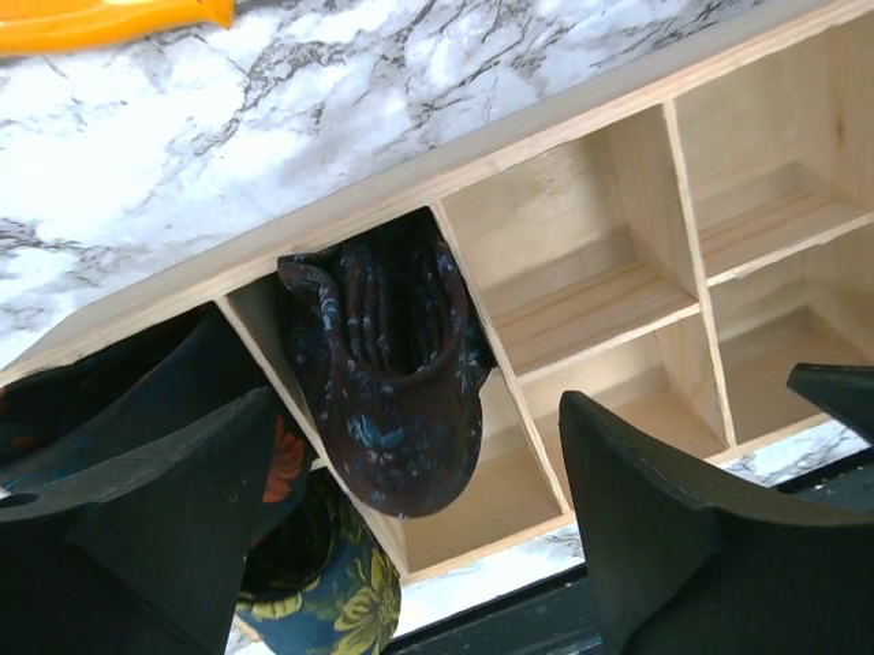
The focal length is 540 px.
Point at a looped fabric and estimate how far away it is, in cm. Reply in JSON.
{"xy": [384, 341], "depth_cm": 14.9}
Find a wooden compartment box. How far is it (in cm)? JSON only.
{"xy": [660, 231], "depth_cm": 20.0}
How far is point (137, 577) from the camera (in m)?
0.080
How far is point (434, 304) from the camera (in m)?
0.162
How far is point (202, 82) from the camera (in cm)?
18.9
